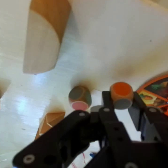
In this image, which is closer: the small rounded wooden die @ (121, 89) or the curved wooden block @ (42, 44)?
The curved wooden block sits closer.

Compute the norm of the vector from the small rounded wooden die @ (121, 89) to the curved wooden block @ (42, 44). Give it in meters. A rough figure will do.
That's roughly 0.08m.

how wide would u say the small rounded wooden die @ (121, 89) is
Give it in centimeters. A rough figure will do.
About 2cm across.

